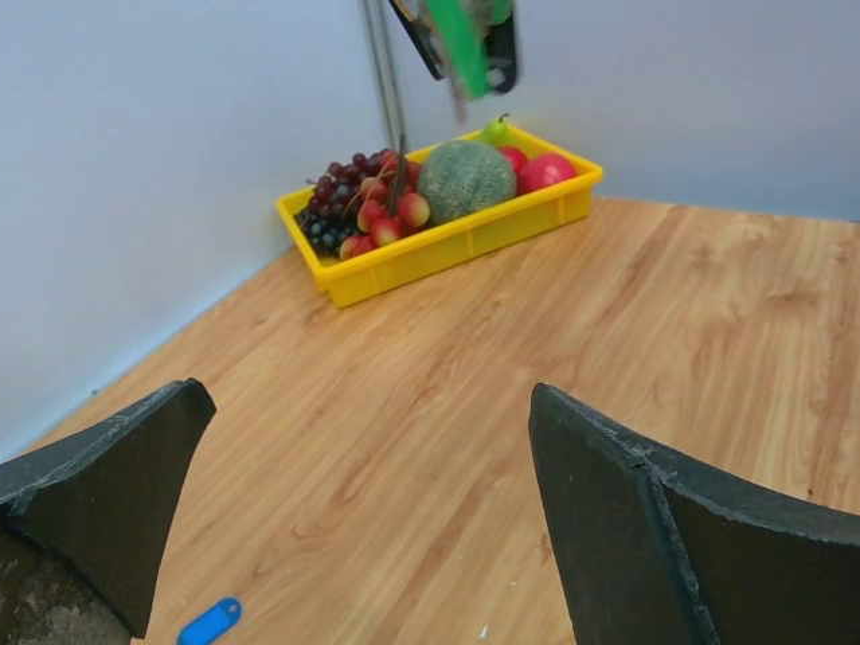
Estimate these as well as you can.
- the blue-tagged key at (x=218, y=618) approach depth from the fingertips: 1.6 centimetres
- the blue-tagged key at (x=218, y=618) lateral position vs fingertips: left: 10.2 centimetres
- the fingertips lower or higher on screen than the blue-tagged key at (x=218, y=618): higher
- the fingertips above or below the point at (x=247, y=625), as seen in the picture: above
